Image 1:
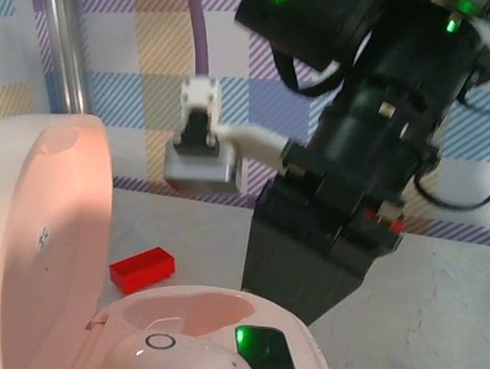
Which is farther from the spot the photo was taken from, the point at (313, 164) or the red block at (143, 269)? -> The red block at (143, 269)
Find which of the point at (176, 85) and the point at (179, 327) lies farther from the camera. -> The point at (176, 85)
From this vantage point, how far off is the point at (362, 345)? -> 43.3 cm
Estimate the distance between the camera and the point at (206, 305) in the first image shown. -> 9.1 cm
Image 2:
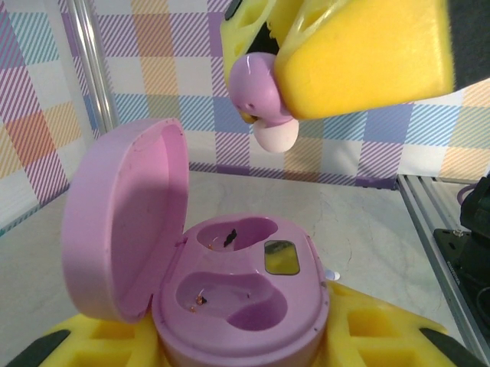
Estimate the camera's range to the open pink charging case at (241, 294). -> 7.0 cm
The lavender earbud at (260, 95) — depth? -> 6.7 cm
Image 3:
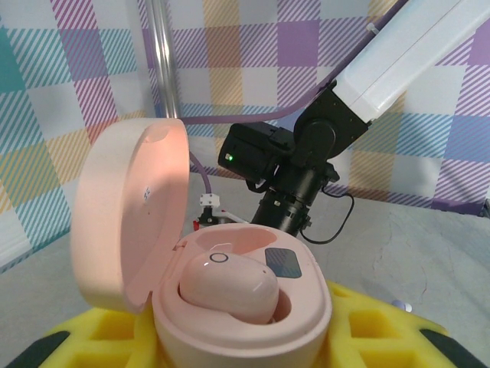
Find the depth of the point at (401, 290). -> 39.6 cm
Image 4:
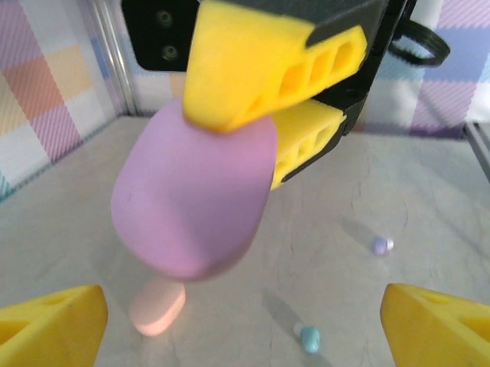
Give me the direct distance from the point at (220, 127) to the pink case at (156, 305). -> 25.2 cm
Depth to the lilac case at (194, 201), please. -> 7.8 cm
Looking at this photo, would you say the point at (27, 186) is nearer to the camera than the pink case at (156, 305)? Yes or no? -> No
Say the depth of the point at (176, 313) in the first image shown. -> 8.9 cm
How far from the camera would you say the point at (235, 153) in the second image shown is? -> 77.3 cm
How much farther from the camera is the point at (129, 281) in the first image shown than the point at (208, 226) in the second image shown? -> 39.2 cm
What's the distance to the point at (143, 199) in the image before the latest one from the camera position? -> 8.0 cm
